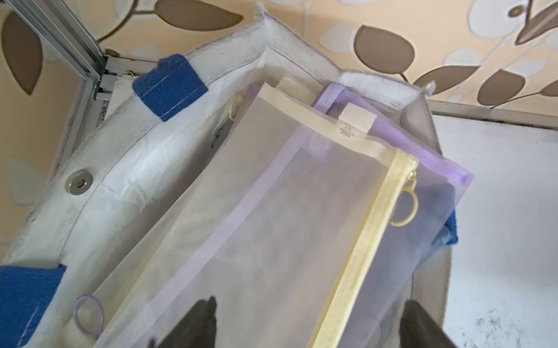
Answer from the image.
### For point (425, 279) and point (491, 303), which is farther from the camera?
Point (491, 303)

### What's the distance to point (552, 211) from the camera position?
41.7 cm

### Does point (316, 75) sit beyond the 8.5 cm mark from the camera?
Yes

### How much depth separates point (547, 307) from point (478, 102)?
8.1 cm

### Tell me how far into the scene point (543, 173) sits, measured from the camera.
43.3 cm

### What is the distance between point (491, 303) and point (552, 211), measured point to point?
18.1 cm

